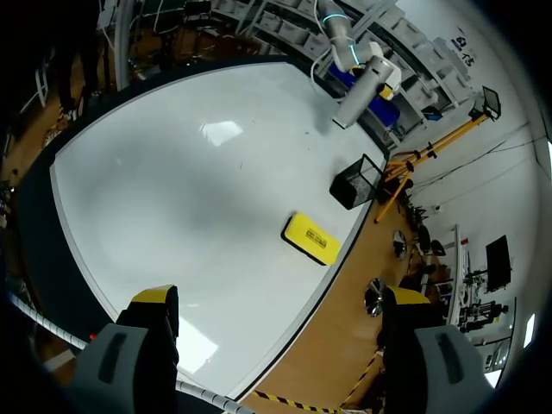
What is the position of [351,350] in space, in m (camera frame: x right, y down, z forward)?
(0.597, 1.175, 1.113)

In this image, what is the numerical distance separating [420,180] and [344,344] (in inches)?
88.69

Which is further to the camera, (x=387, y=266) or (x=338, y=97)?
(x=387, y=266)

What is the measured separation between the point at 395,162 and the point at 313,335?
176.0 centimetres

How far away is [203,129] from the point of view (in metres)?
0.31

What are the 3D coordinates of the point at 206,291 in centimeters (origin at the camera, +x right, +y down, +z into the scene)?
(-10.7, 11.6, 22.8)

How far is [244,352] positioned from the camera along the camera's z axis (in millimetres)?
215

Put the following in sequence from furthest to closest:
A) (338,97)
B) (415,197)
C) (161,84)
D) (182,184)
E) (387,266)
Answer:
(415,197) → (387,266) → (338,97) → (161,84) → (182,184)

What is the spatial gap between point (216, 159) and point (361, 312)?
1601 millimetres

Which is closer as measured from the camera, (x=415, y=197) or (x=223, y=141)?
(x=223, y=141)

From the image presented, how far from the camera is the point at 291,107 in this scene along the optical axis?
456 millimetres

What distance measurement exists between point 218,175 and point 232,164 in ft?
0.12

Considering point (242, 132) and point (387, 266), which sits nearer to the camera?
point (242, 132)

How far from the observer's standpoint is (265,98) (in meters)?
0.42

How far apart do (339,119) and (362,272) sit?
143.4 centimetres

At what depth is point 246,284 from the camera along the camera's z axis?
258mm

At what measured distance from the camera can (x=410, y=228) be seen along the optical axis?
6.932 feet

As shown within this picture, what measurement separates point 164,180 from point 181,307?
0.20 meters

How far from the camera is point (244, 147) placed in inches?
13.36

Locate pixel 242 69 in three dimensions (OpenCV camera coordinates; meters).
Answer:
(-0.120, -0.447, 0.437)

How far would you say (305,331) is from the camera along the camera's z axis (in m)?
1.04

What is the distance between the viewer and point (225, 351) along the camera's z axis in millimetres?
204

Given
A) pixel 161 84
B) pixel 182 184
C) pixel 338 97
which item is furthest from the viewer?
pixel 338 97
